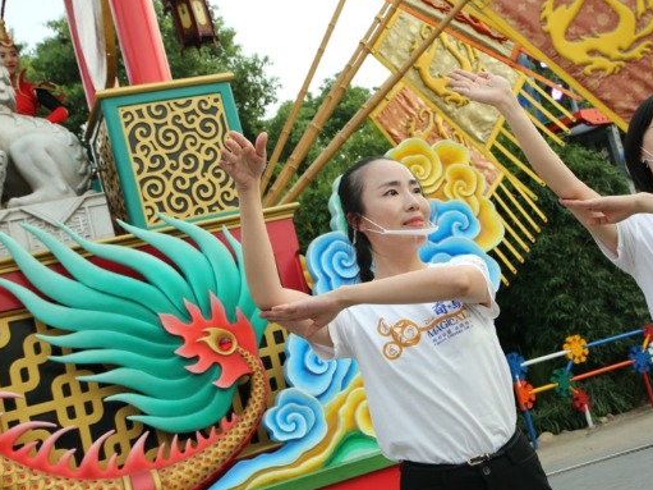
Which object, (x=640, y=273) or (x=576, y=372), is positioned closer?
(x=640, y=273)

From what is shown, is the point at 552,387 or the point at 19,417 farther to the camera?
the point at 552,387

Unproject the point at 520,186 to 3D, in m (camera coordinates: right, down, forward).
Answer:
(1.47, -0.45, 6.67)

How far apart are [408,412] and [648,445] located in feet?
16.5

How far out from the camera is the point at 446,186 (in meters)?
3.91

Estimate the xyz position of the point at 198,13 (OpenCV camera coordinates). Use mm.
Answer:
(-1014, -1840, 7113)

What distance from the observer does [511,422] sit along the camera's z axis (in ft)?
6.25

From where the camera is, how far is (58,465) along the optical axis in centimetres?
313

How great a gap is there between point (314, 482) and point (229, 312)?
2.35ft

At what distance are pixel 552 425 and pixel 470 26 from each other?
464cm

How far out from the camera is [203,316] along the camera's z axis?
341 cm

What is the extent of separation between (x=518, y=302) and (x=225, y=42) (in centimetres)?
783

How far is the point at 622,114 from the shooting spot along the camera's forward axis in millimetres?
4543

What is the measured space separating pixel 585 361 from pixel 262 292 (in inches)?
328

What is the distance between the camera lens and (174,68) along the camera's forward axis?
566 inches

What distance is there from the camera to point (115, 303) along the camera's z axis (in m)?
3.35

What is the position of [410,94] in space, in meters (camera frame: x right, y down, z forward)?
(0.72, -1.29, 7.55)

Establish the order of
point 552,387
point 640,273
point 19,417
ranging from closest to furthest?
point 640,273, point 19,417, point 552,387

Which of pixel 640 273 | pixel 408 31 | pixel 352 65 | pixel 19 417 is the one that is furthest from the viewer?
pixel 408 31

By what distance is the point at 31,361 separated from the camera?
3279 millimetres

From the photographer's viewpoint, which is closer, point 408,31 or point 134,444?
point 134,444

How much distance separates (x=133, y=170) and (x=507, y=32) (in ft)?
7.71

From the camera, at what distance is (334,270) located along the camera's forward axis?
352cm
